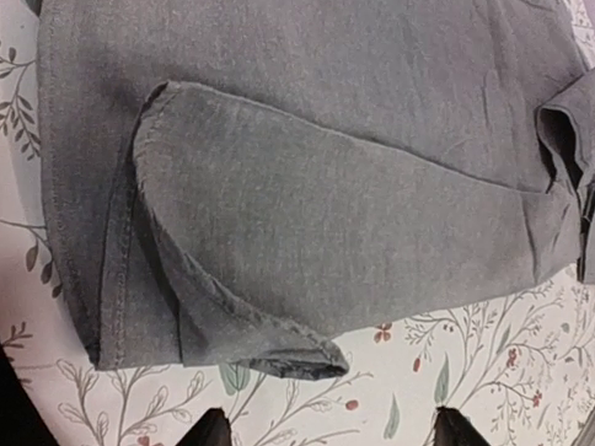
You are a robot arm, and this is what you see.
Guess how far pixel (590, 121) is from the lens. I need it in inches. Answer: 13.0 in
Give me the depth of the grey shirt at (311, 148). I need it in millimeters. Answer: 177 mm
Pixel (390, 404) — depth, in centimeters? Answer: 20.9 cm
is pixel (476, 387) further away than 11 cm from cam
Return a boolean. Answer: true
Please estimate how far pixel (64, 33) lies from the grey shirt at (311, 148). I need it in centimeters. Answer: 11.1 cm
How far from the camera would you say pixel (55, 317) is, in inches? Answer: 5.1 in
